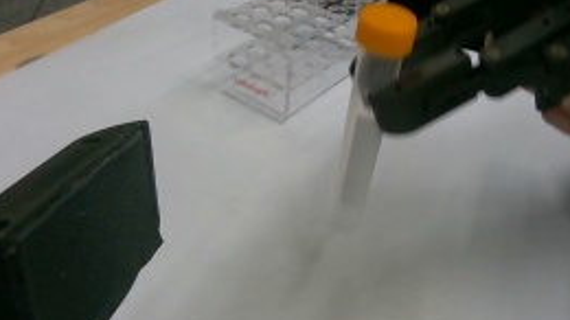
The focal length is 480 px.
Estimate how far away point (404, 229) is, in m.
0.320
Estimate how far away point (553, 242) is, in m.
0.329
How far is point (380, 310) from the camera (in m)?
0.269
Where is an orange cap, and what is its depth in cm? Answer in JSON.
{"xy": [386, 29], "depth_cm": 16.5}
